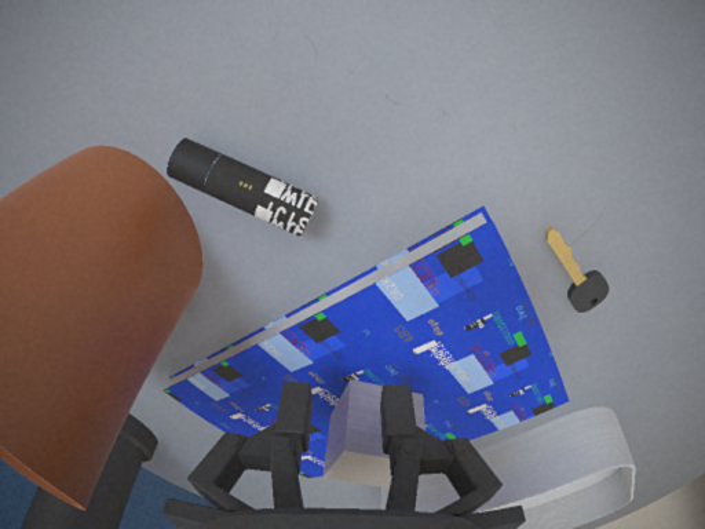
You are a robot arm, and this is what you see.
How far away does the spot at pixel (182, 181) sit from the point where this was shot? I need it in mm. Roughly is fine. Answer in JSON. -> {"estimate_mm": 101}
What's the length of the vector from the battery at (241, 186) to the tray at (550, 469)? I need it in mm. Roughly is fine. Answer in JSON. -> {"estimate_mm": 232}
Which has the larger depth value, the battery at (241, 186) or the key at (584, 284)? Answer in JSON. -> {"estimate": "key"}
Between the cube at (361, 437) and the tray at (550, 469), which is nearer the lens? Answer in JSON. -> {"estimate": "cube"}
What's the distance from my viewpoint to the spot at pixel (322, 503)? I need it in mm. Roughly is fine. Answer in JSON. -> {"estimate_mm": 310}
How much farther into the scene does the spot at pixel (620, 245) lie than the mug at (86, 309)? I need it in mm. Roughly is fine. Answer in JSON. -> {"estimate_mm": 46}
Measure the straight-line distance from the cube at (361, 437) to the mug at (86, 309). I need it in mm. Roughly is fine. Answer in JSON. -> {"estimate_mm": 111}
